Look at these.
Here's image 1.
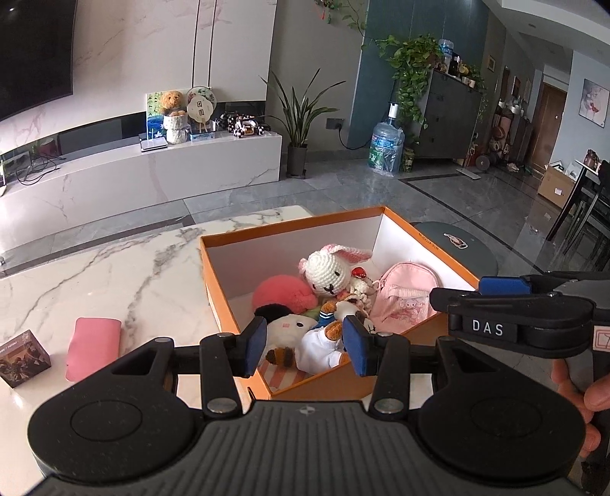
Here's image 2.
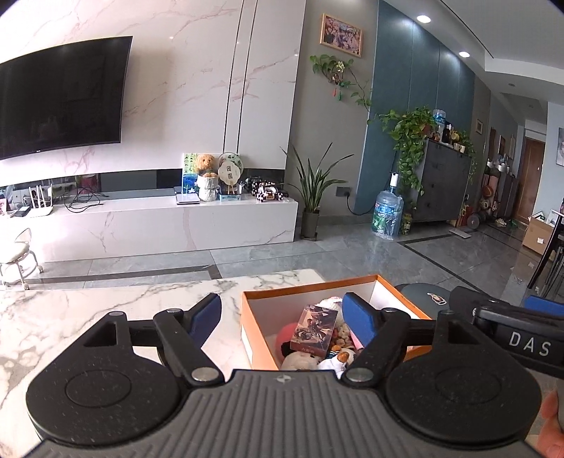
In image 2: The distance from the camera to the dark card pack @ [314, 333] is 0.4 meters.
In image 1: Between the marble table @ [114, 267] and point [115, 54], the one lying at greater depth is point [115, 54].
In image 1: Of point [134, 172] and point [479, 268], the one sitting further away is point [134, 172].
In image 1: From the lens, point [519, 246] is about 1.6 meters away.
